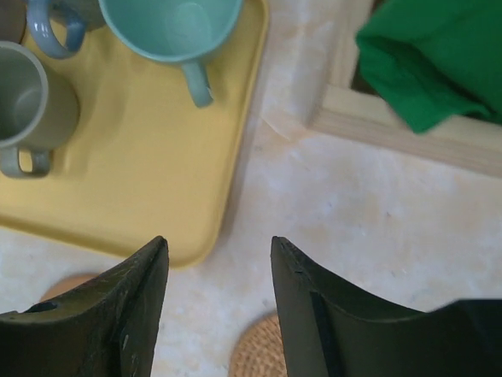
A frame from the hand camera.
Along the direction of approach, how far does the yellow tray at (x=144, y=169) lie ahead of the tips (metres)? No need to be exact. 0.10 m
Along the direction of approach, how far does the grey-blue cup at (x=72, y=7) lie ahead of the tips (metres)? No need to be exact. 0.15 m
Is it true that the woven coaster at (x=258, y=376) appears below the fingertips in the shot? yes
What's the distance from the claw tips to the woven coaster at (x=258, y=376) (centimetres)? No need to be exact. 14 cm
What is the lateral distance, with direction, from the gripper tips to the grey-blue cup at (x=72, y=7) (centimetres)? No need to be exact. 10 cm to the left
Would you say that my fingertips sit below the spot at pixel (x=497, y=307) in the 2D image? no
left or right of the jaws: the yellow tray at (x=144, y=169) left
